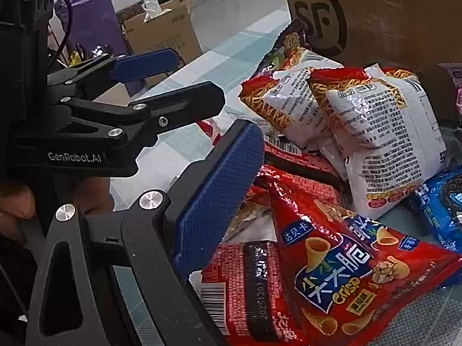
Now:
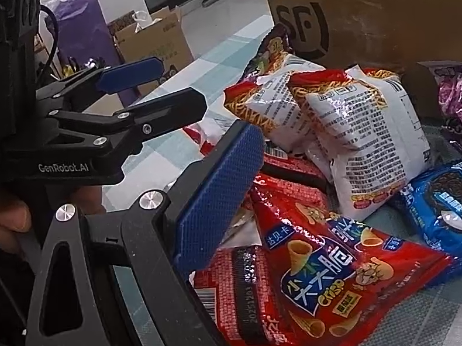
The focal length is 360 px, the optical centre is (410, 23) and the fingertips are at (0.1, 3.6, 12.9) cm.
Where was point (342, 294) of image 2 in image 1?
[358, 292]
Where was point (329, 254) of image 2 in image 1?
[346, 252]
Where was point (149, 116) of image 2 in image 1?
[166, 108]
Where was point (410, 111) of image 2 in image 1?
[428, 112]
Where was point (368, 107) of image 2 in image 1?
[387, 106]
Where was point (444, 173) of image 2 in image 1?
[459, 174]
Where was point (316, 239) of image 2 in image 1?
[334, 237]
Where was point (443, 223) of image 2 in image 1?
[458, 224]
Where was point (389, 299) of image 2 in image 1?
[402, 298]
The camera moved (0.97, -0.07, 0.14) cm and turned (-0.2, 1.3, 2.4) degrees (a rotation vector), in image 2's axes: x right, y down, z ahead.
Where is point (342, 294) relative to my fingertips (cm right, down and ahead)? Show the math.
Match in image 1: (358, 292)
Lens distortion: too large to triangulate
Depth by eye ≈ 13.3 cm
Right of the camera ≈ -3.2 cm
Down from the camera ≈ 13.0 cm
Offset = (right, down, depth) − fingertips = (-3.2, 13.0, 13.3) − (0.1, 3.6, 12.9) = (-3.3, 9.4, 0.4) cm
Would the fingertips close on that exact spot? no
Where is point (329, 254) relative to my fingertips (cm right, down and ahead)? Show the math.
Match in image 1: (346, 252)
Lens distortion: too large to triangulate
Depth by eye ≈ 13.8 cm
Right of the camera ≈ -3.8 cm
Down from the camera ≈ 10.7 cm
Offset = (right, down, depth) − fingertips = (-3.8, 10.7, 13.8) − (0.1, 3.6, 12.9) = (-3.9, 7.1, 0.9) cm
Would the fingertips close on that exact spot? no
